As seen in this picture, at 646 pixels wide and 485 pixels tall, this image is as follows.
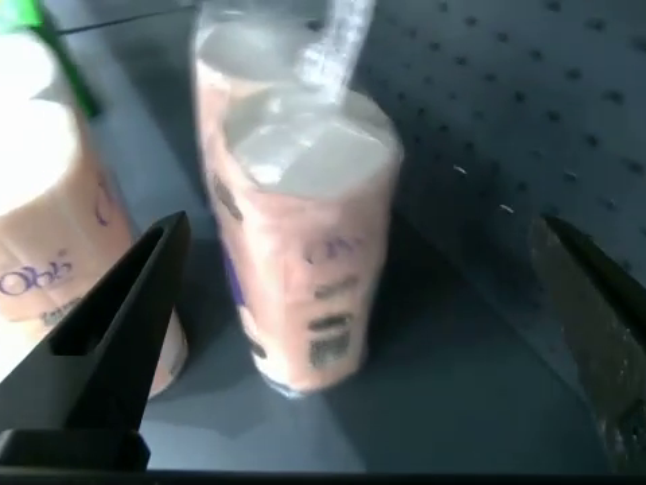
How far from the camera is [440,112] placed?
32.8cm

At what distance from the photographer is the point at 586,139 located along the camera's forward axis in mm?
242

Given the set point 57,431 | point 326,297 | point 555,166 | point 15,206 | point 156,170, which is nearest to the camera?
point 57,431

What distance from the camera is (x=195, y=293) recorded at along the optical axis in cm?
34.6

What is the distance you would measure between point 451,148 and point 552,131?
81 millimetres

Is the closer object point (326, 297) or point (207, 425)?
point (326, 297)

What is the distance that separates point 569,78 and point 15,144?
0.272 metres

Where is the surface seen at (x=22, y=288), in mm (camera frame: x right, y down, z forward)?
(-126, 19, 185)

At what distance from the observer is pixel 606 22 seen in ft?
0.718

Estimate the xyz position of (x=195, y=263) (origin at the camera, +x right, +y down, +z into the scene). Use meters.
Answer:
(-0.105, 0.017, 0.369)

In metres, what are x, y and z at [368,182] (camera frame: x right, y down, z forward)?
(0.017, -0.023, 0.171)

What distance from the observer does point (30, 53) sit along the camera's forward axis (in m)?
0.224

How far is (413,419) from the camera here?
10.77 inches

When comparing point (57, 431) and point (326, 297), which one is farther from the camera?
point (326, 297)

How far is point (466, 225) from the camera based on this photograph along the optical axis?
0.336 metres

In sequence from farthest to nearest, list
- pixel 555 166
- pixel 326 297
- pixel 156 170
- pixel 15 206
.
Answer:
pixel 156 170 → pixel 555 166 → pixel 326 297 → pixel 15 206

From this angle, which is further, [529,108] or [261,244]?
[529,108]

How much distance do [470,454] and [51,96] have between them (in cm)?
29.4

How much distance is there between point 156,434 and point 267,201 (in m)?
0.189

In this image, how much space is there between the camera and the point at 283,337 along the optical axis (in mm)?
233

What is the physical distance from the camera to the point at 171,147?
0.499 metres

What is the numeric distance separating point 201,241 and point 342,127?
0.249m

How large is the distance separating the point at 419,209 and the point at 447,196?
3.6 centimetres
